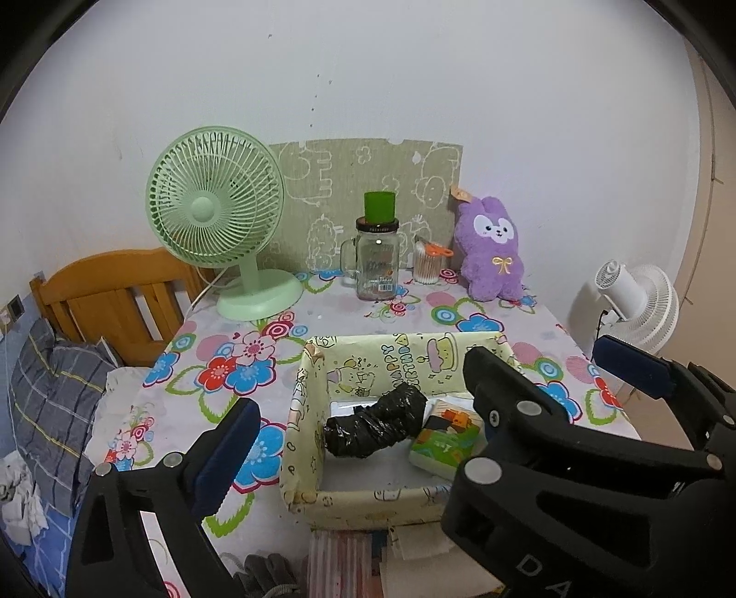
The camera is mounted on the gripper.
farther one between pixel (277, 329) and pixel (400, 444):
pixel (277, 329)
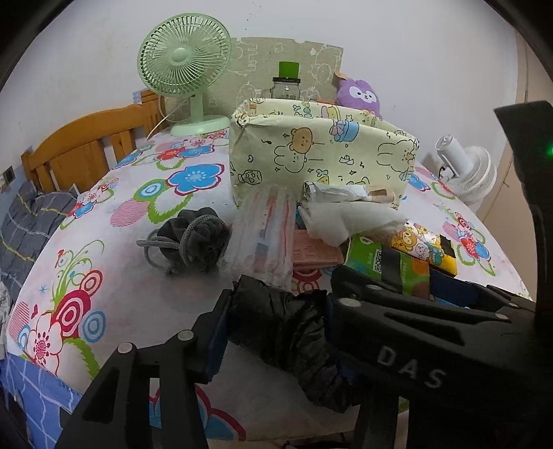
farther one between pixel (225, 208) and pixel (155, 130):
pixel (155, 130)
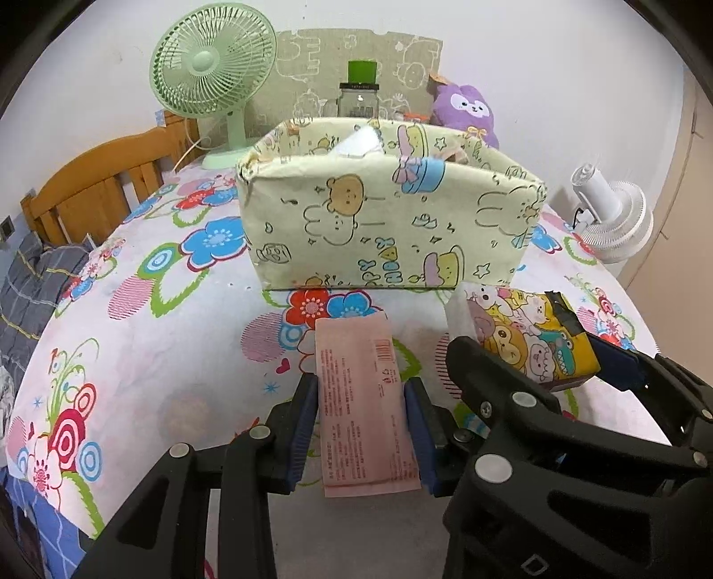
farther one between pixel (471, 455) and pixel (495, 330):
pixel (495, 330)
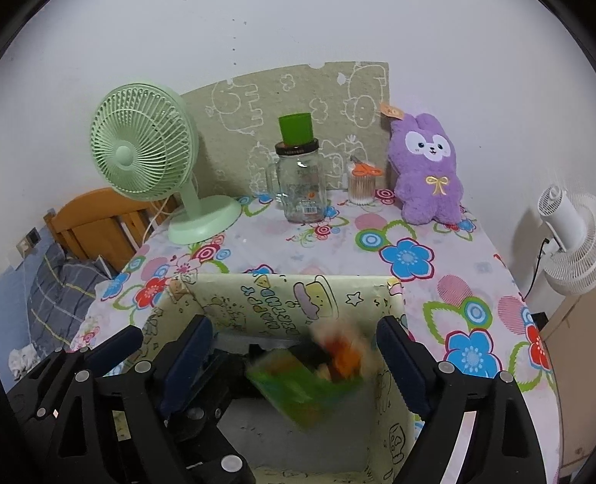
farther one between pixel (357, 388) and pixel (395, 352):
pixel (357, 388)
